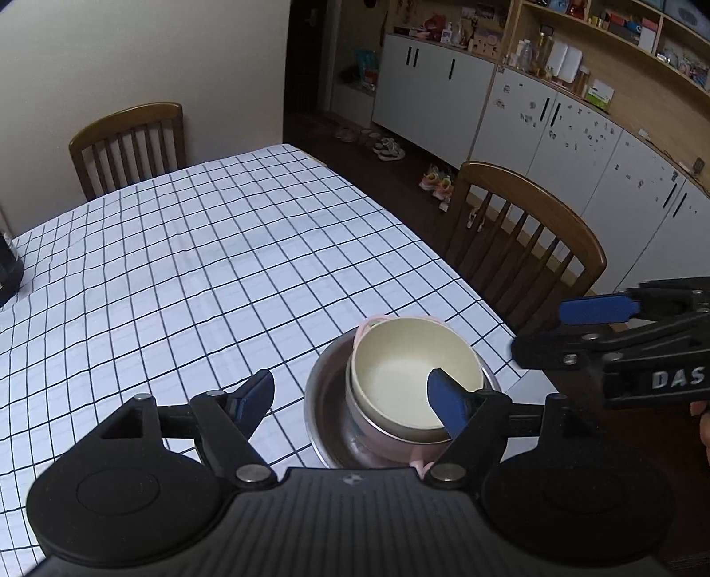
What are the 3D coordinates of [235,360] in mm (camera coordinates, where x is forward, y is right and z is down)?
(349, -128, 72)

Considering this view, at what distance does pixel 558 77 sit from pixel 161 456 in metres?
2.292

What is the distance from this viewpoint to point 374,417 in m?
0.236

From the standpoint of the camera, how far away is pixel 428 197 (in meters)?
2.096

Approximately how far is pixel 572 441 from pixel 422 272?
1.407 ft

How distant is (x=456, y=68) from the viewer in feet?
5.509

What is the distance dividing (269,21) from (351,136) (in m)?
1.698

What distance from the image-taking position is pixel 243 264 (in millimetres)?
450

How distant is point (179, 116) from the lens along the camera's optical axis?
0.966m

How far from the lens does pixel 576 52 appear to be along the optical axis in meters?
1.197

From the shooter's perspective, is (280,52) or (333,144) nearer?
(280,52)

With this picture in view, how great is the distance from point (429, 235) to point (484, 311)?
1457mm

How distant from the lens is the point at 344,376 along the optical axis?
0.316m

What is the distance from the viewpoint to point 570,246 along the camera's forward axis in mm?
668

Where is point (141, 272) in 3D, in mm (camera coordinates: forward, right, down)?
(415, -306, -34)

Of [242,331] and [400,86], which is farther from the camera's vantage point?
[400,86]

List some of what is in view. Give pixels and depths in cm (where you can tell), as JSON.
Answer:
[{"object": "cream bowl", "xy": [415, 377]}, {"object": "pink bowl", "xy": [391, 448], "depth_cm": 24.7}, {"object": "wide steel bowl", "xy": [322, 400], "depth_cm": 30.1}, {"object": "bench", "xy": [178, 249], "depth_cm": 45.5}]

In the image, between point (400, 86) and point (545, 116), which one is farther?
point (400, 86)
